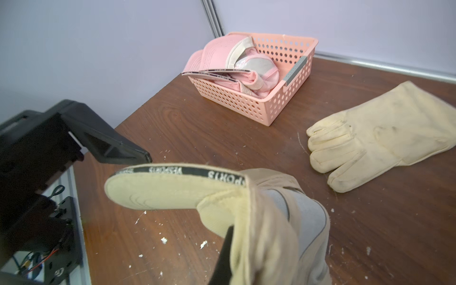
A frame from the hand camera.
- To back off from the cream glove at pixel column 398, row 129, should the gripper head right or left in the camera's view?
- left
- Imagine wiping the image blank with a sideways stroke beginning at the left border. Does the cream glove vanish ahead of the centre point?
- no
